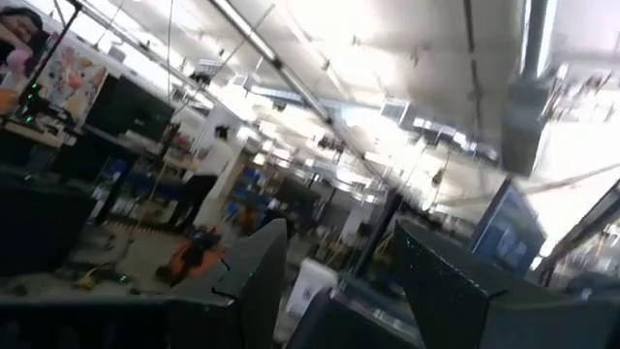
What's the distance between the surface at column 592, row 134 and the surface at column 165, row 66?
Going straight from the surface at column 592, row 134 to the surface at column 165, row 66 covers 533cm.

How far is the surface at column 381, row 166 from me, looking through this camera?
The surface at column 381, row 166 has a depth from the camera of 529cm.

Please report the distance between the lens and the surface at column 194, row 187.
The distance between the camera and the surface at column 194, row 187 comes out to 399cm.

Depth ordering question: the surface at column 154, row 142 in front of the surface at column 416, row 164 relative to the camera?
yep

So how far away from us is the surface at column 165, row 66 in this picture?
In camera coordinates, the surface at column 165, row 66 has a depth of 477cm.

does the surface at column 439, row 258 exceed 10cm in distance from the camera
nope

Guess how far the surface at column 592, row 134 is from the lens.
The surface at column 592, row 134 lies at roughly 279cm from the camera.

